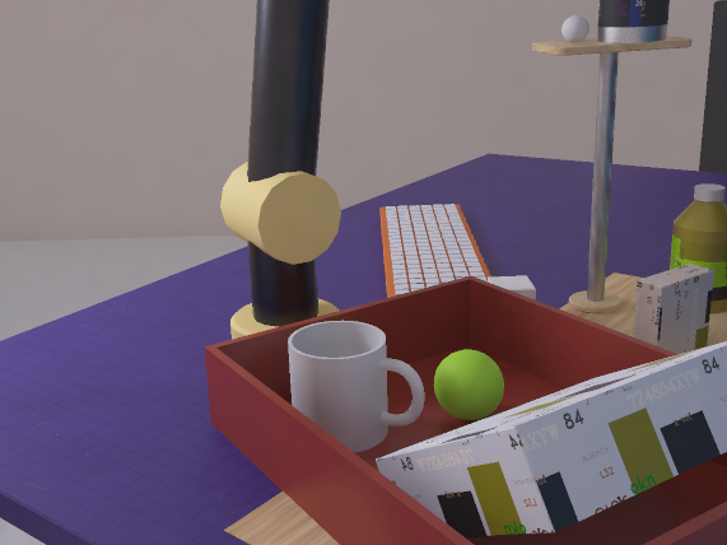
how much farther the keyboard at (428, 247) is than the bulb at (576, 28) ... 292 mm
measured depth of the box at (596, 441) ... 495 mm
the point at (517, 332) rearward offset from the mug at (348, 381) ... 158 mm
camera distance the point at (719, 247) minus the point at (372, 447) ... 238 mm
the point at (136, 311) vs the point at (689, 308) closest ... The point at (689, 308)
which farther the point at (293, 94) vs the point at (680, 428) ... The point at (293, 94)
the bulb at (576, 28) distance from the keyboard at (428, 247) ... 385 mm
real distance the box at (596, 441) to the mug at (348, 381) ... 240 mm
